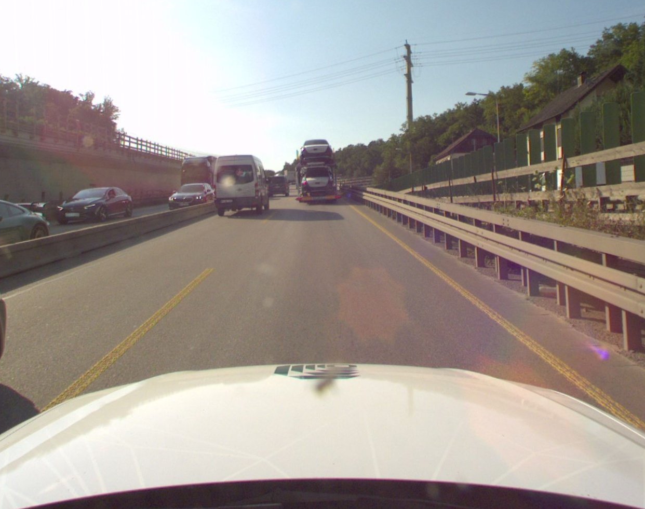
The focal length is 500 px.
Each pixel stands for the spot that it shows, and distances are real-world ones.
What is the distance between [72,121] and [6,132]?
6908mm

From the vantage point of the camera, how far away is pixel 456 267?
332 inches

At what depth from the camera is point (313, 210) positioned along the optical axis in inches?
914

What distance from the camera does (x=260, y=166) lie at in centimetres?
2326

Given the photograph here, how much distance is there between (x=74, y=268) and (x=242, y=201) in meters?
12.0

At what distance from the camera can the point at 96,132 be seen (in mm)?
34518

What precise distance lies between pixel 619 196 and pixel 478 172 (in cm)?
640

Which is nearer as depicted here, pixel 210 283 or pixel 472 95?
pixel 210 283

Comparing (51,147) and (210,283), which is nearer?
(210,283)

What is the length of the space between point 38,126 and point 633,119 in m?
28.8

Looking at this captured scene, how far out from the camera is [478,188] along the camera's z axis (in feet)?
45.1

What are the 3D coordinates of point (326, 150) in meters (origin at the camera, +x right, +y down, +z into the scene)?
(0.20, -5.77, 27.73)

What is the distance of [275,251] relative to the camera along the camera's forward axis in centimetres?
1054

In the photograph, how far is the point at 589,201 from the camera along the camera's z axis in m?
6.69

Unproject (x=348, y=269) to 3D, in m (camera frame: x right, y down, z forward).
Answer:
(0.41, 0.21, 8.36)

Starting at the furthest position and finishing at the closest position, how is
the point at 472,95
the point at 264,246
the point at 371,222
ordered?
the point at 472,95 → the point at 371,222 → the point at 264,246

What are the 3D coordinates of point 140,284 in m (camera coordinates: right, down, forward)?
(-2.72, 0.42, 7.58)

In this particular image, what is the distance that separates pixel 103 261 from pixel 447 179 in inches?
433

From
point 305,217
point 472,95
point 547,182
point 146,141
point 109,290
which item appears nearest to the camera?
point 109,290

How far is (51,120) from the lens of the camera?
28124 millimetres

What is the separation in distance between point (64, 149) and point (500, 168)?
2783cm

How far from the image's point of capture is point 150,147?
155ft

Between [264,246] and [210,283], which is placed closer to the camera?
[210,283]
